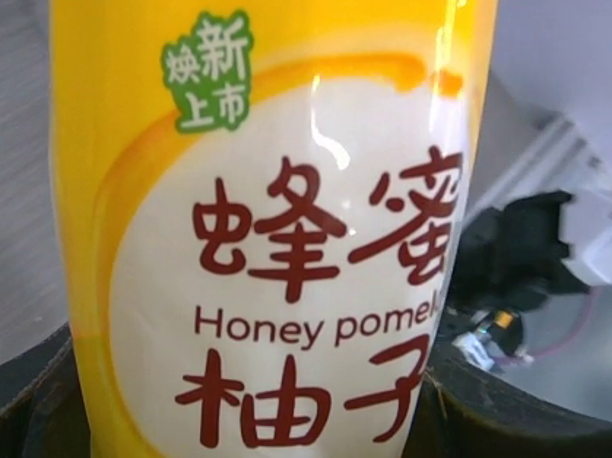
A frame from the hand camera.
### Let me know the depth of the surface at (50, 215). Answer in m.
0.425 m

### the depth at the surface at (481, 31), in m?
0.072 m

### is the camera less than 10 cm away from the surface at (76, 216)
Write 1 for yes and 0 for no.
1

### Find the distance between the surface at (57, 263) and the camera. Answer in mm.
417 mm

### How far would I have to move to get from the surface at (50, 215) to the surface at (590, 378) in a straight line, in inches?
23.2 in

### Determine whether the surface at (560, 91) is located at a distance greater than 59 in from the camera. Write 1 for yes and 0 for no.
0

